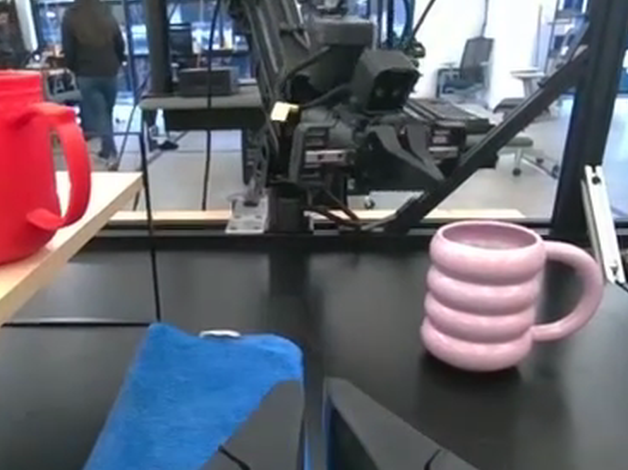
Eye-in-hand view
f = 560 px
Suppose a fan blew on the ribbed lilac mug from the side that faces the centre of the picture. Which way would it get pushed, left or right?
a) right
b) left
a
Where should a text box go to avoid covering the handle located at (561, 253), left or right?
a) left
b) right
a
